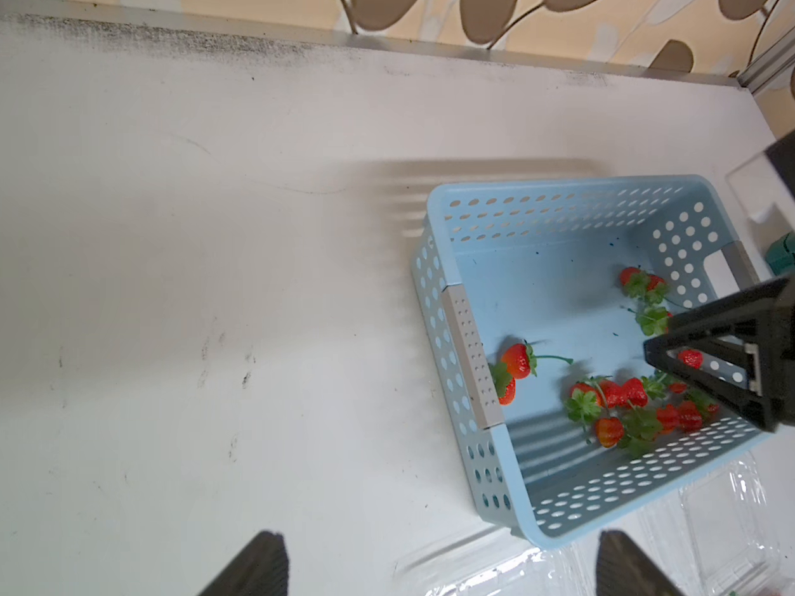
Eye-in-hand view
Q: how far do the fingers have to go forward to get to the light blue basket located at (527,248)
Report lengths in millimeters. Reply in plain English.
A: 311 mm forward.
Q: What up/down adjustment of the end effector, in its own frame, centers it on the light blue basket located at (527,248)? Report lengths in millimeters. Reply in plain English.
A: It's 42 mm down.
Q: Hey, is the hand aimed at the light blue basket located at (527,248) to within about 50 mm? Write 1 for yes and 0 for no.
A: 0
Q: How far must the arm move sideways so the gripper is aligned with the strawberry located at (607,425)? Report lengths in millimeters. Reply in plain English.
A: Approximately 132 mm right.
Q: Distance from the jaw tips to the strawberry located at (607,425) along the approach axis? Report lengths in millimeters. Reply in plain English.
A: About 204 mm, forward only.
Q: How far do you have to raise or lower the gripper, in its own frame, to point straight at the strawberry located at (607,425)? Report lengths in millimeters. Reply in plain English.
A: You'd move 145 mm down.
